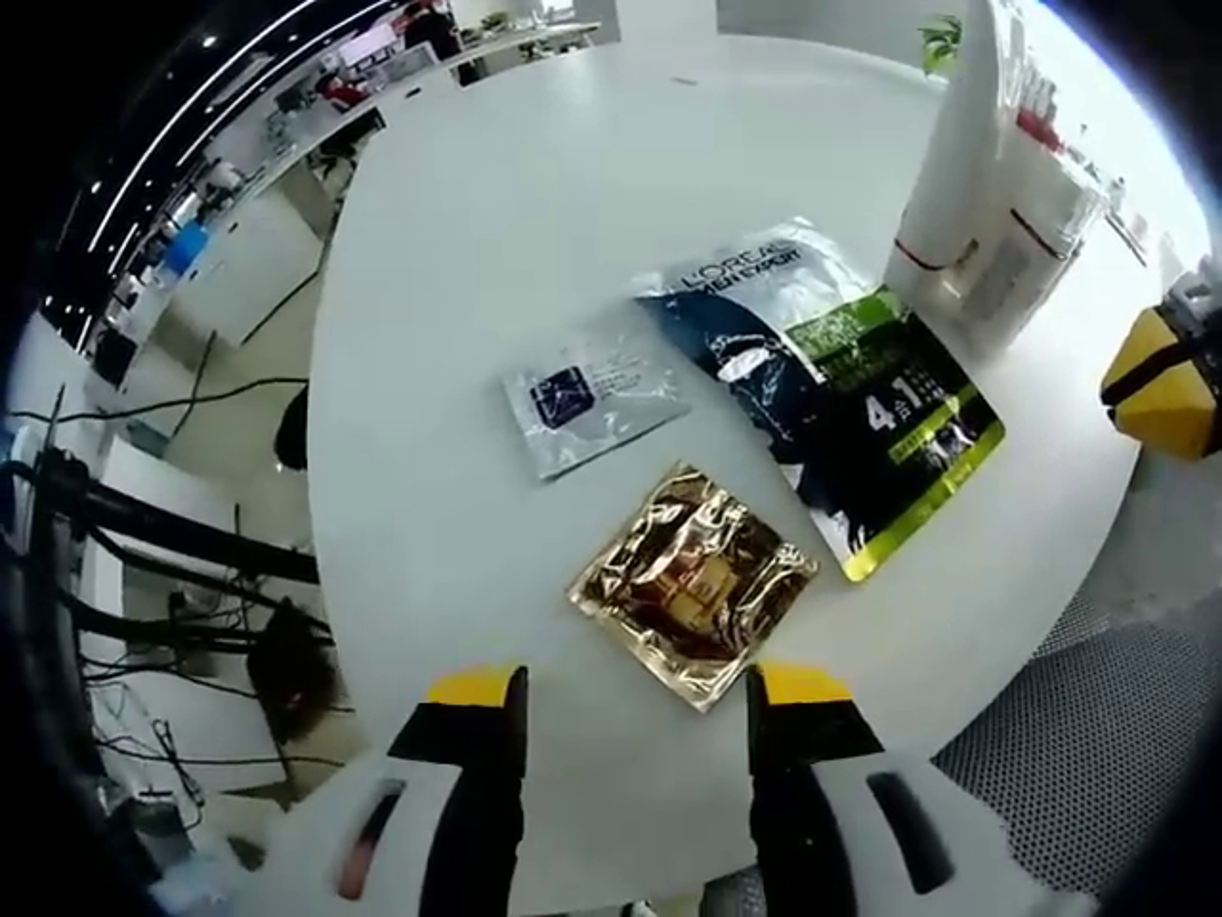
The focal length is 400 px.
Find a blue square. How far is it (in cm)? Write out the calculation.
Position in the image: (562, 396)
Edges: (537, 410), (587, 385)
Size in the image = √((587 - 537)² + (410 - 385)²) = 56 px
Real size ≈ 2.3 cm
Depth = focal length · real size / size in the image = 400 · 2.3 / 56 = 16.4 cm
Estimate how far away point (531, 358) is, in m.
0.172
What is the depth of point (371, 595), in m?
0.147
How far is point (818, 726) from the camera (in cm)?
6.6
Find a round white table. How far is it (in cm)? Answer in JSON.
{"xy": [497, 230], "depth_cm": 21.4}
